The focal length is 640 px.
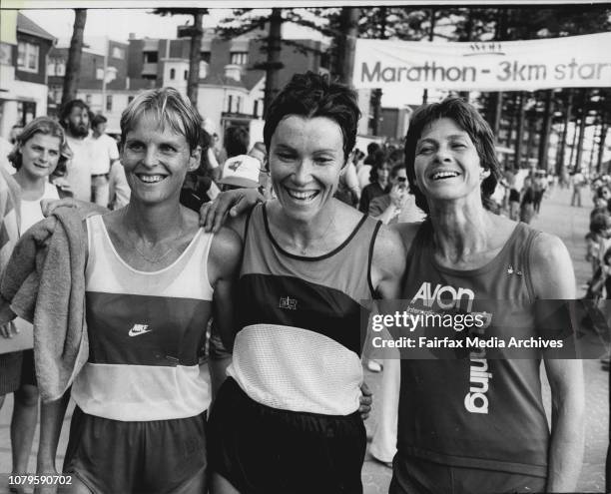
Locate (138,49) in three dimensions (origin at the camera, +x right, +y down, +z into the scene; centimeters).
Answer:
(-1932, -2284, 7338)

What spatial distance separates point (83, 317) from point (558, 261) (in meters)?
1.47

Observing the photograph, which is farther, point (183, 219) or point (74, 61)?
point (74, 61)

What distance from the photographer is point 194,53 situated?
21.4 m

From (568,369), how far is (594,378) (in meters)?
5.00

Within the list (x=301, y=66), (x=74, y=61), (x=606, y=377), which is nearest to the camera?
(x=606, y=377)

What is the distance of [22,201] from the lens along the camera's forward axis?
138 inches

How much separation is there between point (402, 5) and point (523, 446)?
5.35 ft

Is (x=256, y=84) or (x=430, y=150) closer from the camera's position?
(x=430, y=150)

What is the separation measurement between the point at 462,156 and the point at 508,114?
1900 inches

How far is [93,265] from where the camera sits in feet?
6.91

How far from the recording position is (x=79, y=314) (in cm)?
203

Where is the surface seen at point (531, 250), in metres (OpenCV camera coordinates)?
(0.67, 0.01, 1.87)

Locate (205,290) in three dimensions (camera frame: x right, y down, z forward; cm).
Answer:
(-34, 15, 212)

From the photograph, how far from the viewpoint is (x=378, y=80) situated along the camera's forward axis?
541cm

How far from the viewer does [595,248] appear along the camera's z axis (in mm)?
7766

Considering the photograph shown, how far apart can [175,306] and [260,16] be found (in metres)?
21.2

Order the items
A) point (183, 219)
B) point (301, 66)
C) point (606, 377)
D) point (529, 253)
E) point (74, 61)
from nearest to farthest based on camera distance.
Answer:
point (529, 253), point (183, 219), point (606, 377), point (74, 61), point (301, 66)

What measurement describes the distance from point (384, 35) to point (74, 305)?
1095 inches

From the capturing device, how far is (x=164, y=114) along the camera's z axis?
2105 mm

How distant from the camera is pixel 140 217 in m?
2.20

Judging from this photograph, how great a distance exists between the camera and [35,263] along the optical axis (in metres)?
2.17

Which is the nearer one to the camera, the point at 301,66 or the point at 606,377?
the point at 606,377
